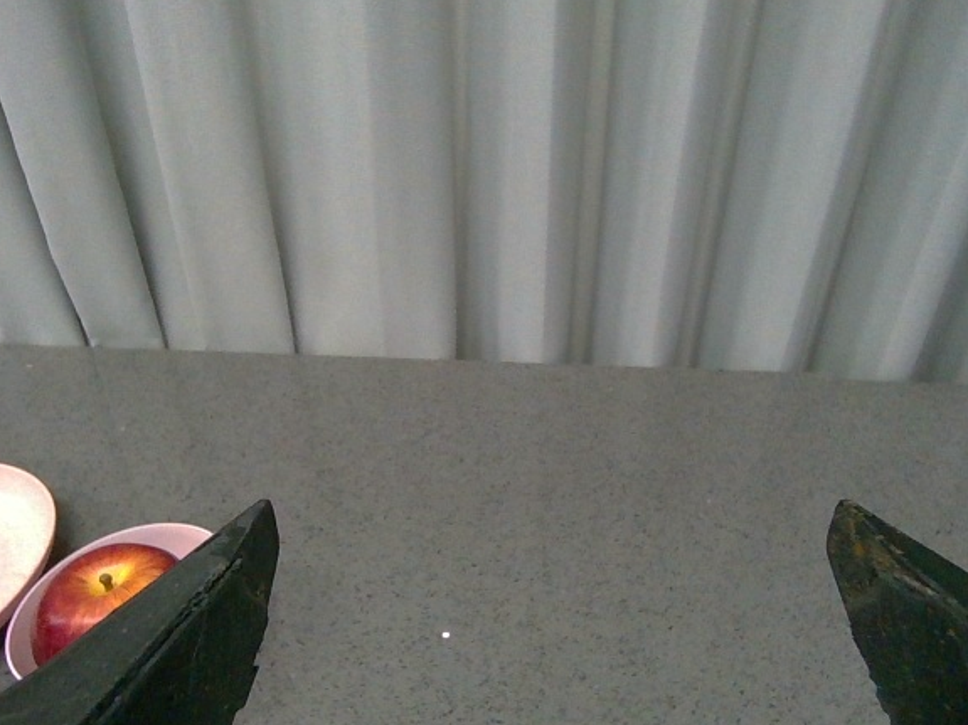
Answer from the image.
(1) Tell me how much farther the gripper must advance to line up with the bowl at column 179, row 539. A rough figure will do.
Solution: 24 centimeters.
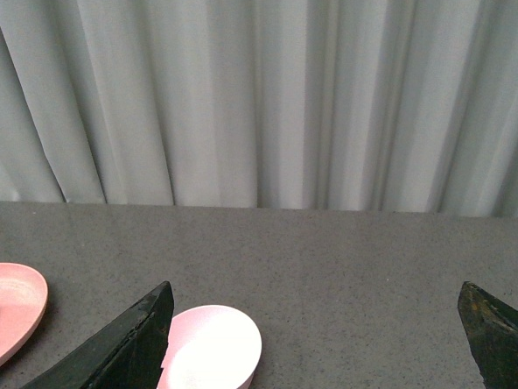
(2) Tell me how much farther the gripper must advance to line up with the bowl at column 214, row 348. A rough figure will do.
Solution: 20 centimeters.
